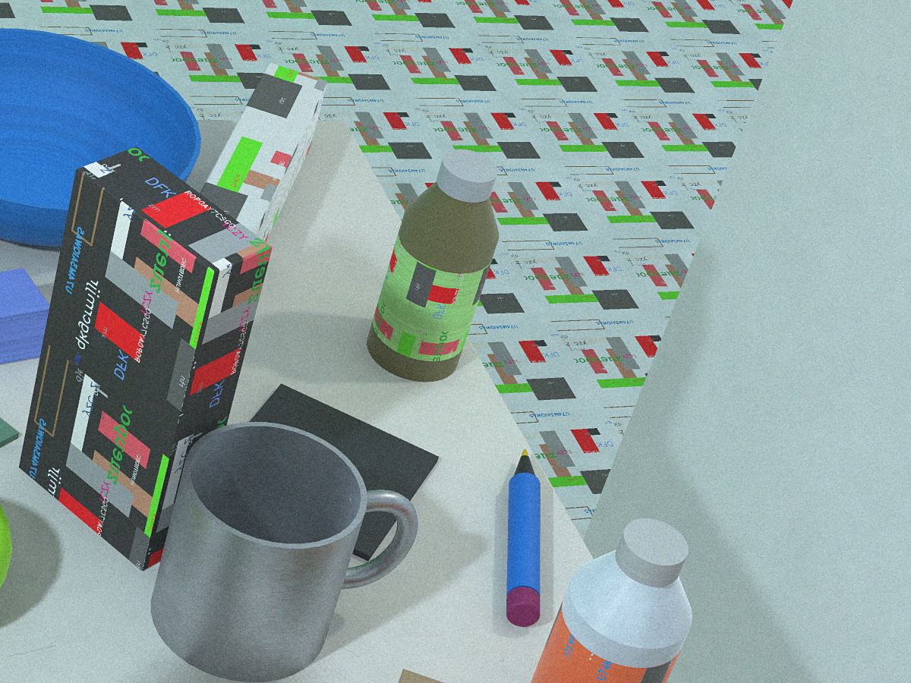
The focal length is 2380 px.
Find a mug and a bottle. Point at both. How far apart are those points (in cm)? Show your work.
Mug: pixel (258, 584), depth ≈ 105.8 cm
Bottle: pixel (622, 613), depth ≈ 105.2 cm
Difference in the image plane ≈ 16.2 cm
Depth difference = 105.8 - 105.2 = 0.6 cm
Straight-line distance = sqrt(difference in the image plane^2 + depth difference^2) = sqrt(16.2^2 + 0.6^2) = 16.2 cm
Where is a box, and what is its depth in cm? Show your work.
Position in the image: (138, 347)
Edge pixels: (44, 334), (236, 383)
Size in pixels = sqrt((236 - 44)^2 + (383 - 334)^2) = 198 px
Real size ≈ 9.7 cm
Distance from the camera = focal length * real size / size in pixels = 2380 * 9.7 / 198 = 116.6 cm
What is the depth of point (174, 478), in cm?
110.7
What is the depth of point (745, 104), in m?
3.281
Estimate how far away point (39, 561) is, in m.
1.123
